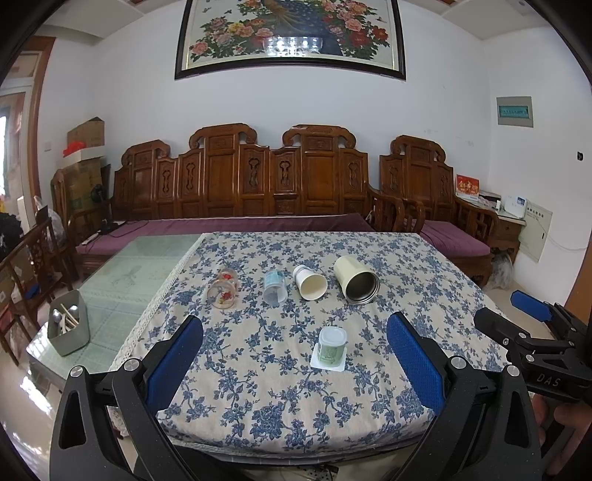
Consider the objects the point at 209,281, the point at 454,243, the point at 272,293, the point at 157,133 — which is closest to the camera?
the point at 272,293

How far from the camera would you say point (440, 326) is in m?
0.44

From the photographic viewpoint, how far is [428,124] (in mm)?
1399

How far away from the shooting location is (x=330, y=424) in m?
0.26

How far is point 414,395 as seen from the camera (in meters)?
0.29

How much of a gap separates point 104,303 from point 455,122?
96.91 inches

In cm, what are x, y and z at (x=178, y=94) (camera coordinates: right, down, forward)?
(-92.2, -123.0, 129.5)

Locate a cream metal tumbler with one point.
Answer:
(357,279)

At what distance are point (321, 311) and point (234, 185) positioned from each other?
127.6 centimetres

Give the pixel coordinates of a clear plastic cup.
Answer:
(275, 288)

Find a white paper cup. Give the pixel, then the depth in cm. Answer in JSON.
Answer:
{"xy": [309, 282], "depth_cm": 53.5}

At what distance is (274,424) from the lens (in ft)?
0.87

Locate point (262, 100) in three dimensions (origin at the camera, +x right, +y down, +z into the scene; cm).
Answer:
(-23.9, -109.1, 136.9)

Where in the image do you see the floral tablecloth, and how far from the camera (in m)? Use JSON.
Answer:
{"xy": [258, 388], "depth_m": 0.325}

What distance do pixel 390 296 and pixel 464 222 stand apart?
1386mm

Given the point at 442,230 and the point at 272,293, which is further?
the point at 442,230

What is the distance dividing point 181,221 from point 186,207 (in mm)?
130

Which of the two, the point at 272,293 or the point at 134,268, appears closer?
the point at 272,293

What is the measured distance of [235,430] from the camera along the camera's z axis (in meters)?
0.25

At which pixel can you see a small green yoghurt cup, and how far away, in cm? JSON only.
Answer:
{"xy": [329, 349], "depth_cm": 34.7}

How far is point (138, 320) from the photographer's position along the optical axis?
0.43 metres

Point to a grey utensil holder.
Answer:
[69,327]

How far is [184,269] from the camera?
66.2cm
